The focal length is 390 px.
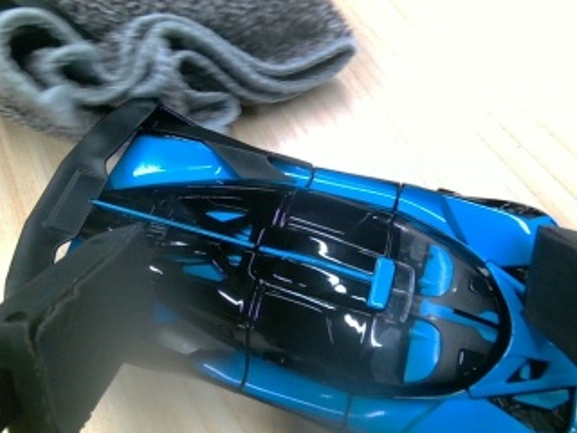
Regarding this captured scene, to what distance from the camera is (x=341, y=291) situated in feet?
0.287

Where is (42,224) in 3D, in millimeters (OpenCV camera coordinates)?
(-57, 2, 92)

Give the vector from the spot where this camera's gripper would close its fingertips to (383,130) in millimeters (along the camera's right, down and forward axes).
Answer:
(22, -38, 31)

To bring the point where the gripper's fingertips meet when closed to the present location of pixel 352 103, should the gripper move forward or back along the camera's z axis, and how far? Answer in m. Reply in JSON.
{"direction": "forward", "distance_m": 0.037}

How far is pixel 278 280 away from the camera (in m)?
0.090

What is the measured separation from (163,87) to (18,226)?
0.245 ft

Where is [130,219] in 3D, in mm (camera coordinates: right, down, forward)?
(-38, 1, 97)

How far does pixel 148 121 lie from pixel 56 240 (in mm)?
42

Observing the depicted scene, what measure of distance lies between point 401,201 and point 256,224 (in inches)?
1.54

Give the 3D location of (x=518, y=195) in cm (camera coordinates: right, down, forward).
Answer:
(7.7, -0.7, 12.7)

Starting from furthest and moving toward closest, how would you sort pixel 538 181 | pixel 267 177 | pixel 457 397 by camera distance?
pixel 538 181 > pixel 267 177 > pixel 457 397

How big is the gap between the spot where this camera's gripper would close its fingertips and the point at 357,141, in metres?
0.047

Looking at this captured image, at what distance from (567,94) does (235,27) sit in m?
0.123

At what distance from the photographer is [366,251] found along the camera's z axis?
91mm

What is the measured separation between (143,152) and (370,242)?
0.221 feet

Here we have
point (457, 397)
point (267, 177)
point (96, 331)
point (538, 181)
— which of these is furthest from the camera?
point (538, 181)

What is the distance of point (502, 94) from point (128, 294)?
14.4 centimetres

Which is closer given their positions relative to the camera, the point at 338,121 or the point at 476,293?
the point at 476,293

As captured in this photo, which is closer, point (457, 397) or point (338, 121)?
point (457, 397)

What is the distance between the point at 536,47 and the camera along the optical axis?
0.500 feet

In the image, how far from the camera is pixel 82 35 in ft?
0.391

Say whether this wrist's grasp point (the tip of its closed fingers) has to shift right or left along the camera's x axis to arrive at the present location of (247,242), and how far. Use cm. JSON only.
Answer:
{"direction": "left", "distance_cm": 2.3}

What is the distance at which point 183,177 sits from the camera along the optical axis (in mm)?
109

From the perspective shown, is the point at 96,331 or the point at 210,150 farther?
the point at 210,150

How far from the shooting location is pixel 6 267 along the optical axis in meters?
0.134

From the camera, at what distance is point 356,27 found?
0.166 meters

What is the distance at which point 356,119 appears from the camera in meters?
0.146
